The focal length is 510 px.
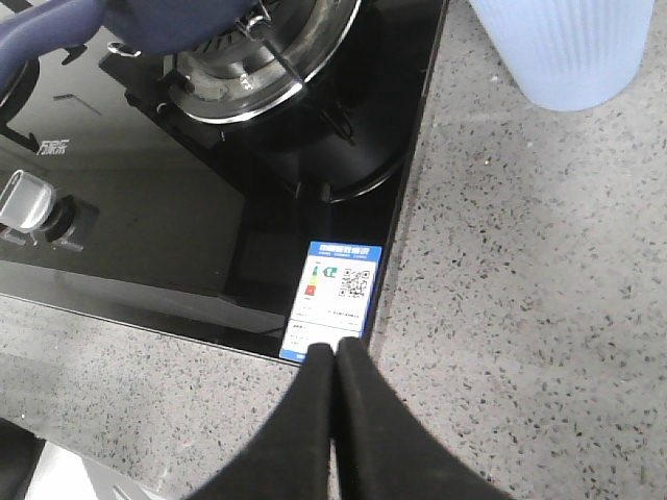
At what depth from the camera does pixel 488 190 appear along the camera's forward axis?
257 mm

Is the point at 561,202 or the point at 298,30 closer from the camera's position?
the point at 561,202

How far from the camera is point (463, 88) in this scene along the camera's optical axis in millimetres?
288

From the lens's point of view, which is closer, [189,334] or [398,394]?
[398,394]

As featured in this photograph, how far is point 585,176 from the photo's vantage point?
23.6 centimetres

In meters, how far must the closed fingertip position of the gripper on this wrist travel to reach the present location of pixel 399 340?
0.136

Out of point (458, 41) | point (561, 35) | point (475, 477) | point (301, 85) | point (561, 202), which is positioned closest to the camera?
point (475, 477)

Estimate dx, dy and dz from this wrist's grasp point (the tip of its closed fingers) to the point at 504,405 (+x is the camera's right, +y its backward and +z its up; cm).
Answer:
(7.0, -9.9, -3.8)

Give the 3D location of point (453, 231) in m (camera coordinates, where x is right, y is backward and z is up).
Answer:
(0.059, -0.257, 0.004)

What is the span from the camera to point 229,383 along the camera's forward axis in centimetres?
28.8

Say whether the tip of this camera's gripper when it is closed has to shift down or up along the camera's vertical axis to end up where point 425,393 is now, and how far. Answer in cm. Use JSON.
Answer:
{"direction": "down", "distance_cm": 3.8}

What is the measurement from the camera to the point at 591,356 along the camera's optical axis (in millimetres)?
207

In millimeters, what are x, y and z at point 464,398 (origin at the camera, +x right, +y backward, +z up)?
(56, -225, -70)

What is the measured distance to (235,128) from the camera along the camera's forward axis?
0.366 metres

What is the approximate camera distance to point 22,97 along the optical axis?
22.36 inches

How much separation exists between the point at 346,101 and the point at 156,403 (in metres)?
0.219

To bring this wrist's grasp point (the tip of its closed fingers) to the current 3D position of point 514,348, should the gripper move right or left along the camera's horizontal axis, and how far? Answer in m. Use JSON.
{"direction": "right", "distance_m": 0.076}

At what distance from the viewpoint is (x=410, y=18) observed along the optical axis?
1.064 ft

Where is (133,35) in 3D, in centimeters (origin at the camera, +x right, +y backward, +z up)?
(-12.1, -30.7, 12.1)

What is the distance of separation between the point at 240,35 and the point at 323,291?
18.6cm

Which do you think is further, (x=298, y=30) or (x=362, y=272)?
(x=298, y=30)

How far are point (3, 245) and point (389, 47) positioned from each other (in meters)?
0.384

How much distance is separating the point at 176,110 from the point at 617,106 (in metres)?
0.313

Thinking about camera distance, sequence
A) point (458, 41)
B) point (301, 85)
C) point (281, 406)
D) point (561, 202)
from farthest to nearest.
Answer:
point (301, 85) → point (458, 41) → point (561, 202) → point (281, 406)

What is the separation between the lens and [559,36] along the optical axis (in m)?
0.198

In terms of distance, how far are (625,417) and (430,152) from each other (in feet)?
0.509

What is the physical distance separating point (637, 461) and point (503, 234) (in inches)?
4.14
